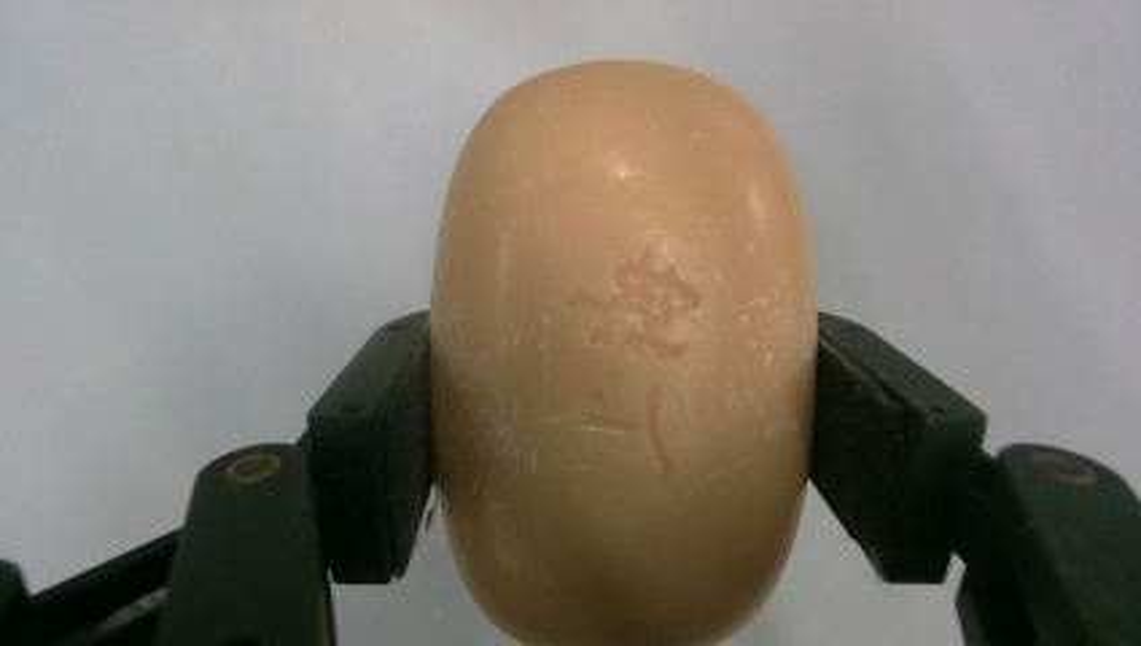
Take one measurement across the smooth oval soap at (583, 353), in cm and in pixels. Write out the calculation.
Real span ≈ 5.5 cm
Edges: (431, 353), (814, 353)
Span in pixels = 814 − 431 = 383 px
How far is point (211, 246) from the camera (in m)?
0.140
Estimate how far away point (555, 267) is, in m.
0.075
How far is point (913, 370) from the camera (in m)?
0.077
